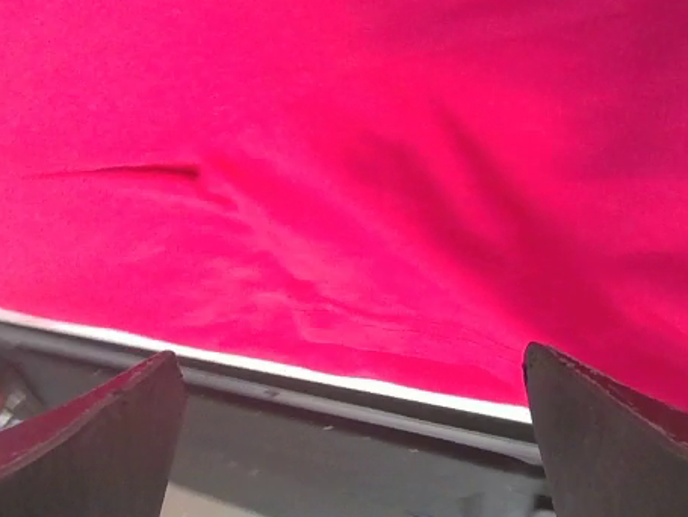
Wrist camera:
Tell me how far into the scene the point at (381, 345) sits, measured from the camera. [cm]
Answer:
The camera is 27.1 centimeters from the point at (381, 345).
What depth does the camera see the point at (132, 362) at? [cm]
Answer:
39.4 centimeters from the camera.
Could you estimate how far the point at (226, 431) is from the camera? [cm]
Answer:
The depth is 38.7 centimeters.
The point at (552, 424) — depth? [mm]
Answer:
127 millimeters or so.
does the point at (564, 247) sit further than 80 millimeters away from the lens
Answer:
yes
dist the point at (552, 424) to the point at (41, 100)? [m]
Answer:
Looks like 0.259 meters.
